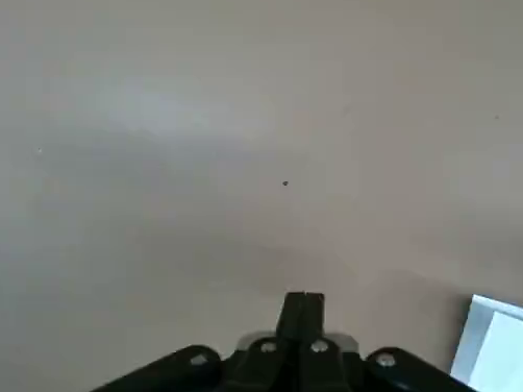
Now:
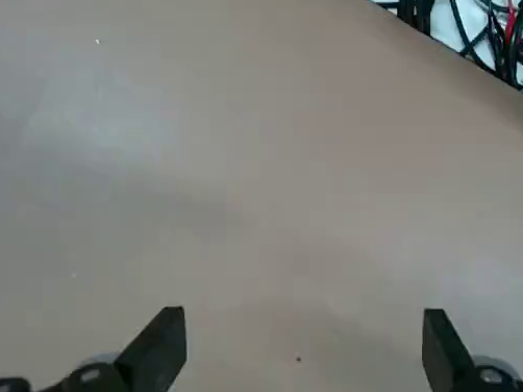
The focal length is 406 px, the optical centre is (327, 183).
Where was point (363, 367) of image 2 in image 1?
[367, 173]
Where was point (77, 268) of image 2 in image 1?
[39, 140]
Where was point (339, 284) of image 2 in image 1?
[309, 78]
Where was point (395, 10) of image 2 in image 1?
out of view
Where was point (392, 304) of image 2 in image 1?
[384, 85]
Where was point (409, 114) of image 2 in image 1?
out of view
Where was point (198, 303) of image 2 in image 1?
[159, 145]
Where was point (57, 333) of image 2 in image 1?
[40, 208]
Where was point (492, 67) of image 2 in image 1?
out of view
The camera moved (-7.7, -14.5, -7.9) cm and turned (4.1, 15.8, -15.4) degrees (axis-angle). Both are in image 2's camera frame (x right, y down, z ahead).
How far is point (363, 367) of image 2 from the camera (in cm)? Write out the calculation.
Match in image 1: (367, 173)
Lens distortion: small
Without the rotation = (367, 173) rotated by (-4.1, -15.8, 15.4) degrees = (253, 198)
Shift in y = 198 - 367 = -169 px
Pixels from centre = 198 - 183 = 15 px
Depth = (focal length · move down - pixels from centre · move ahead) / shift = (406 · (-14.5) - 15 · (-7.9)) / (-169) = (-5887 - (-118.5)) / (-169) = -5768.5 / (-169) = 34.1 cm
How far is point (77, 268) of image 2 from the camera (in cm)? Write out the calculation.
Match in image 1: (39, 140)
Lens distortion: small
Without the rotation = (39, 140) rotated by (-4.1, -15.8, 15.4) degrees = (-142, 48)
Shift in y = 48 - 268 = -220 px
Pixels from centre = 48 - 183 = -135 px
Depth = (focal length · move down - pixels from centre · move ahead) / shift = (406 · (-14.5) - (-135) · (-7.9)) / (-220) = (-5887 - 1066.5) / (-220) = -6953.5 / (-220) = 31.6 cm
